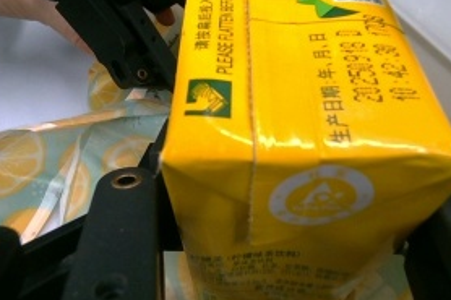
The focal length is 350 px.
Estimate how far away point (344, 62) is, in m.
0.065
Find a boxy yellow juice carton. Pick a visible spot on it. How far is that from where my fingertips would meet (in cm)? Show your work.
Where the fingertips would meet: pixel (267, 132), depth ≈ 11.2 cm
Boxy yellow juice carton: pixel (315, 159), depth ≈ 5.4 cm
Forward = object depth − fingertip depth = 5.4 − 11.2 = -5.8 cm
Right of the fingertips ≈ 0.3 cm
Down from the fingertips ≈ 0.1 cm
Straight-line distance = √(forward² + right² + down²) = √((-5.8)² + 0.3² + 0.1²) = 5.8 cm
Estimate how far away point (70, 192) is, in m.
0.183
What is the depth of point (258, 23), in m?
0.072
